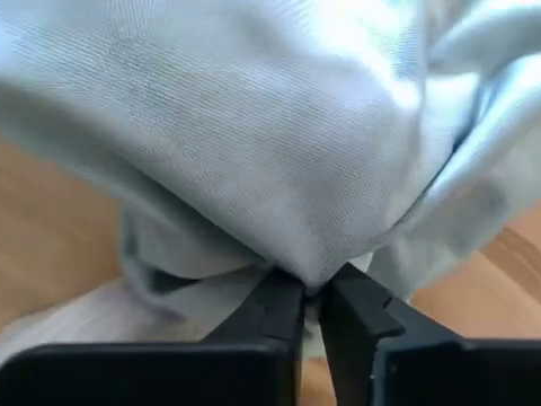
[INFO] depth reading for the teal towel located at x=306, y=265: 9.2 cm.
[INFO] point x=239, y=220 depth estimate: 8.9 cm.
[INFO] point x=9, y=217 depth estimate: 15.4 cm.
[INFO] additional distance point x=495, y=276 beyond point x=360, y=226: 7.7 cm.
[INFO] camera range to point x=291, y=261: 9.2 cm.
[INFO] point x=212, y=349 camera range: 3.4 cm.
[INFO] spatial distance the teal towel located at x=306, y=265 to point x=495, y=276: 12.7 cm.
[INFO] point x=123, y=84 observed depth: 7.7 cm.
